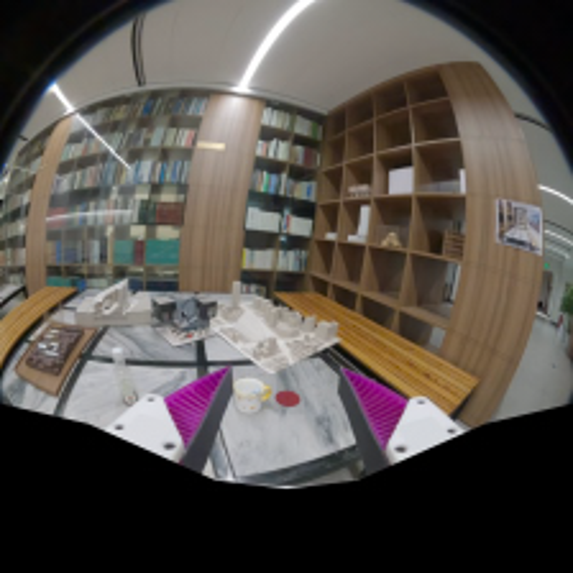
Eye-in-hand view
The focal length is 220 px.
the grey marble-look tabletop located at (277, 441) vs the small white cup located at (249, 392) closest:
The grey marble-look tabletop.
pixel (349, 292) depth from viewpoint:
2.86 metres.
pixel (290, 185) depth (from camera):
2.76 metres.
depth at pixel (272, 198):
3.10 metres.
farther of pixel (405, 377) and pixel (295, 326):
Pixel (295, 326).
